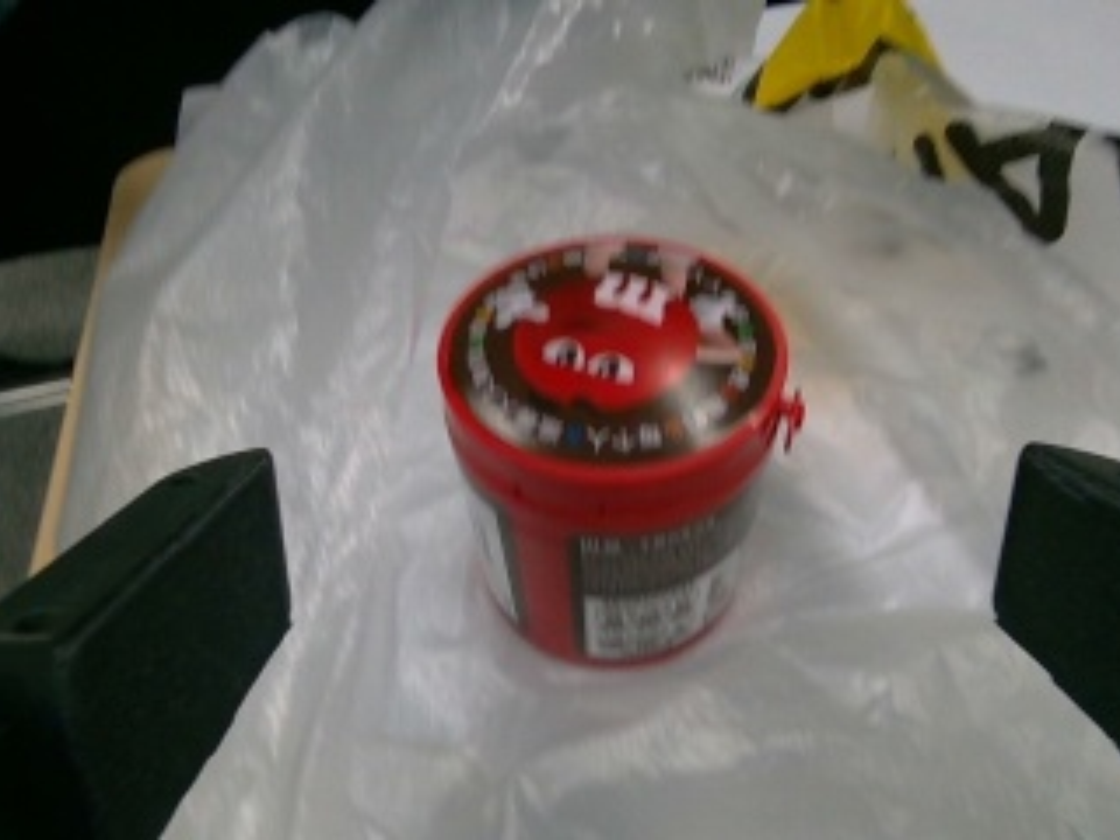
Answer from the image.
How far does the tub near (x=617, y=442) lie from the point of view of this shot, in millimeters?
125 mm

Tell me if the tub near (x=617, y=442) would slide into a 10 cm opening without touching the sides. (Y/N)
Y

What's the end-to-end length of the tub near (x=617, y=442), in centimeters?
9.3 cm

